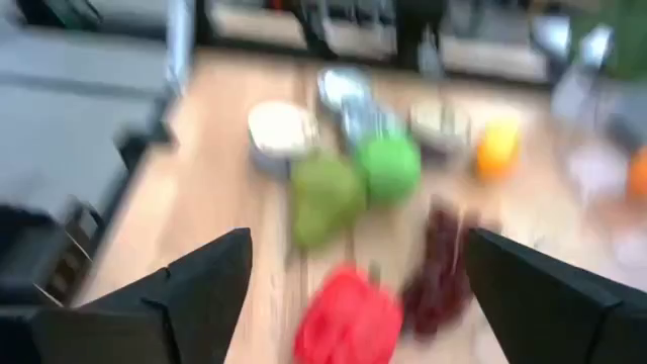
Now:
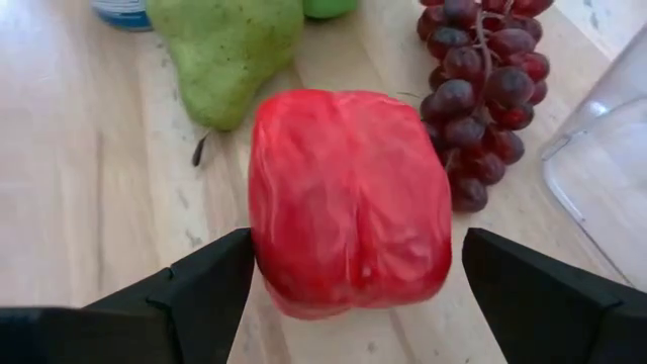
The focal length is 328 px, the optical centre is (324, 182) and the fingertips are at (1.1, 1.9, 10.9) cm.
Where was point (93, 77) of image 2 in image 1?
[242, 195]
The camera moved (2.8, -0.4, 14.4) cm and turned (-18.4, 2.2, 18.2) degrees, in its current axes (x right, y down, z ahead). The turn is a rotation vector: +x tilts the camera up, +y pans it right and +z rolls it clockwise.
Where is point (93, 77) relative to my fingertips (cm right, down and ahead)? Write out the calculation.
Match in image 1: (242, 195)
Lens distortion: small
Corrected for the turn = (242, 195) rotated by (18.4, -2.2, -18.2) degrees = (218, 117)
Shift in x = 218 − 93 = 125 px
Pixels from centre = 218 − 324 = -106 px
Depth = (focal length × move right − pixels from centre × move ahead) ÷ shift = (328 × 2.8 − (-106) × 14.4) ÷ 125 = (918.4 − (-1526.4)) ÷ 125 = 2444.8 ÷ 125 = 19.6 cm
Right of the camera ≈ -14.0 cm
Down from the camera ≈ -6.3 cm
From the fingertips = (right, down, depth) − fingertips = (-14.0, -6.3, 19.6) − (1.1, 1.9, 10.9) = (-15.1, -8.2, 8.7) cm
Would the fingertips close on that exact spot? no
